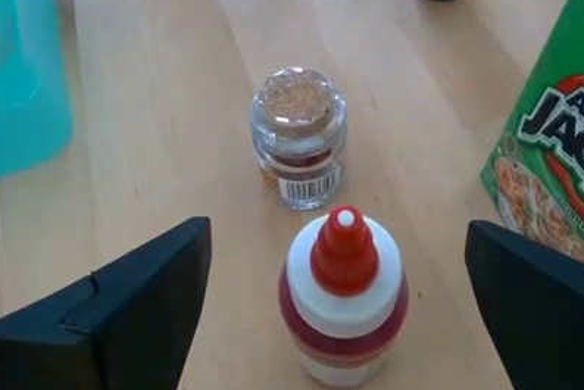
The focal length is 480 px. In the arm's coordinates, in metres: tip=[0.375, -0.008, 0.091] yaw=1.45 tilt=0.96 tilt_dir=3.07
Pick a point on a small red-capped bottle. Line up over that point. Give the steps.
Small red-capped bottle: pixel (342, 281)
Going straight down, the gripper lands at: (336, 239)
Gap right in the image ≈ 0.001 m
Gap up in the image ≈ -0.010 m
Image right, in the arm's axes = (cos(yaw), sin(yaw)) = (cos(1.45), sin(1.45)) = (0.121, 0.993)
Image up, in the arm's axes = (-sin(yaw), cos(yaw)) = (-0.993, 0.121)
Move = gap right × image right + gap up × image up = 0.001 × (0.121, 0.993) + (-0.010) × (-0.993, 0.121) = (0.010, 0.000) m
Goal = tip + move = (0.375, -0.008) + (0.010, 0.000) = (0.385, -0.008) m
Distance to move = √(0.010² + 0.000²) = 0.010 m
Lined up to begin with (within 0.02 m)? 0.010 < 0.02, so yes
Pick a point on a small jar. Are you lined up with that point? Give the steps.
Small jar: pixel (299, 106)
Going straight down, the gripper lands at: (336, 239)
Gap right in the image ≈ -0.010 m
Gap up in the image ≈ 0.073 m
Image right, in the arm's axes = (cos(yaw), sin(yaw)) = (cos(1.45), sin(1.45)) = (0.121, 0.993)
Image up, in the arm's axes = (-sin(yaw), cos(yaw)) = (-0.993, 0.121)
Move = gap right × image right + gap up × image up = -0.010 × (0.121, 0.993) + 0.073 × (-0.993, 0.121) = (-0.074, -0.001) m
Goal = tip + move = (0.375, -0.008) + (-0.074, -0.001) = (0.301, -0.009) m
Distance to move = √((-0.074)² + (-0.001)²) = 0.074 m
Lined up (within 0.02 m)? 0.074 ≥ 0.02, so no
